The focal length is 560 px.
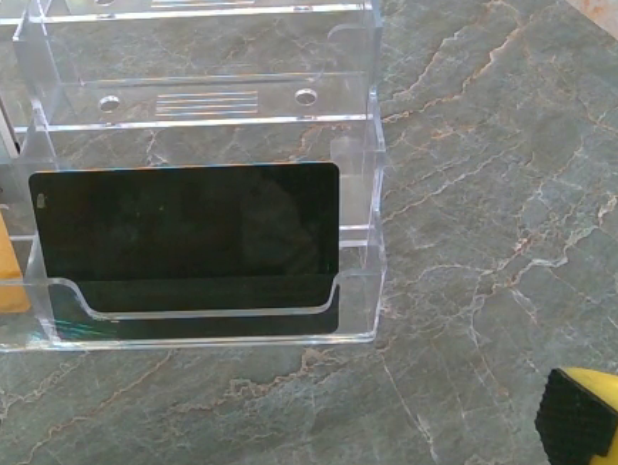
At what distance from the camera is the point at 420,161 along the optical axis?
0.721 ft

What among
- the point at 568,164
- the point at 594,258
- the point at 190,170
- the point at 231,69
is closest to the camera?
the point at 190,170

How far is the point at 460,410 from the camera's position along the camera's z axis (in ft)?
0.540

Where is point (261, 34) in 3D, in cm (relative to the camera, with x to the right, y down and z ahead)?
(-2.3, -9.7, 26.6)

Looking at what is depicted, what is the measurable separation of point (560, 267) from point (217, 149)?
131mm

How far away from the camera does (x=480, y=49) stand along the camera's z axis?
26.4 centimetres

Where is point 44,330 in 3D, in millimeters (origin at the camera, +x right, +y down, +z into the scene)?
(-82, 30, 170)

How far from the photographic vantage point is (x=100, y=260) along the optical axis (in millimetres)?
155

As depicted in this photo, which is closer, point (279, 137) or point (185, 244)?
point (185, 244)

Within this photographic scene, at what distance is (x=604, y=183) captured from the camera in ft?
0.713

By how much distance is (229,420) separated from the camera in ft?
0.526

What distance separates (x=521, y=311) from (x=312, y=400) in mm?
73

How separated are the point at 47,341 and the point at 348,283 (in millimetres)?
97

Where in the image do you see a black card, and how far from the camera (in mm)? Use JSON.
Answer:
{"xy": [182, 226], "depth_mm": 154}

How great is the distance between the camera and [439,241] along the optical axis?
19.8cm

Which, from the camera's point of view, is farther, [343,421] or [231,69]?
[231,69]

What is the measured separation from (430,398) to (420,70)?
0.150 metres

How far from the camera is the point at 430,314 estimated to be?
182 millimetres
